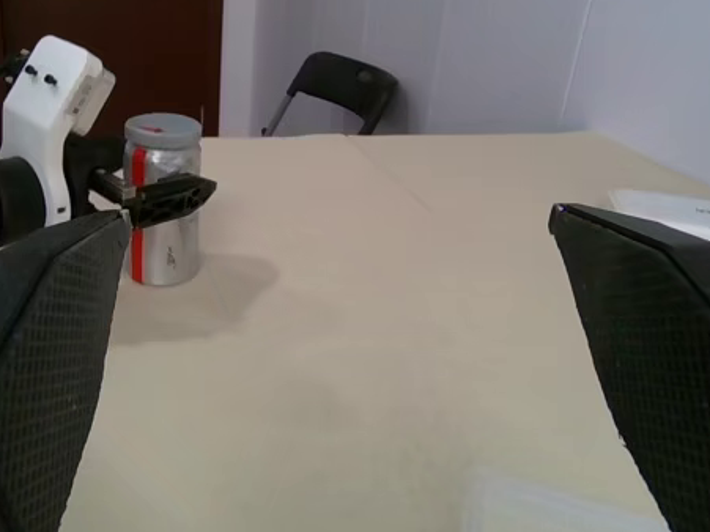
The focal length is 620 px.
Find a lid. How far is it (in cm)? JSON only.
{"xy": [153, 131], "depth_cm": 38.3}
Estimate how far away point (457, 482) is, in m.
0.289
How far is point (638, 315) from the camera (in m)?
0.077
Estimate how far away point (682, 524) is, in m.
0.069
